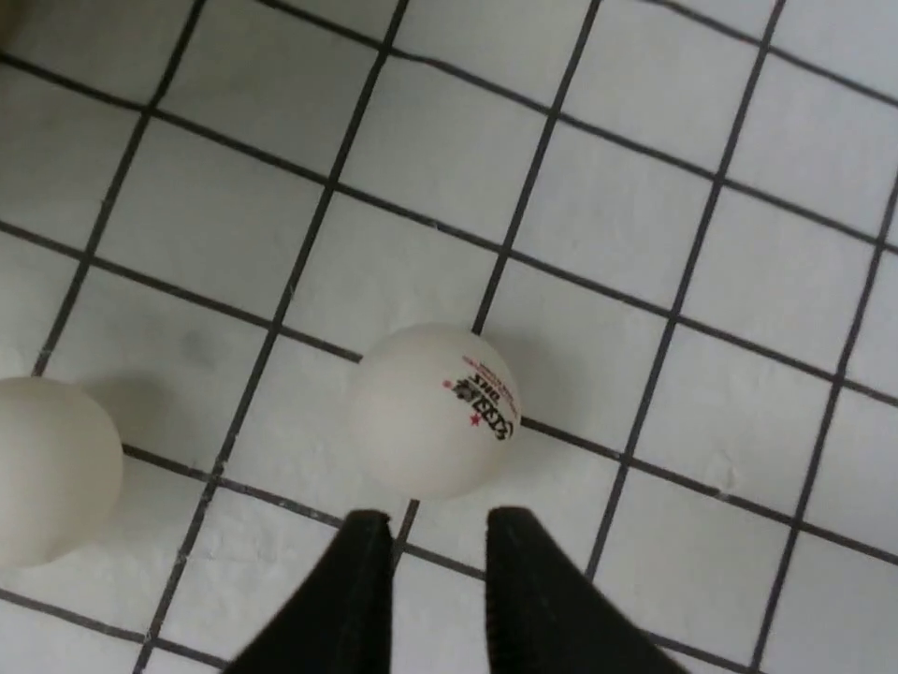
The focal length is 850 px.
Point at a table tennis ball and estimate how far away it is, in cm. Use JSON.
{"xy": [22, 464], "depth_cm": 16.7}
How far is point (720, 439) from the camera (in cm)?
20.9
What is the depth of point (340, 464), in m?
0.198
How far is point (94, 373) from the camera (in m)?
0.193
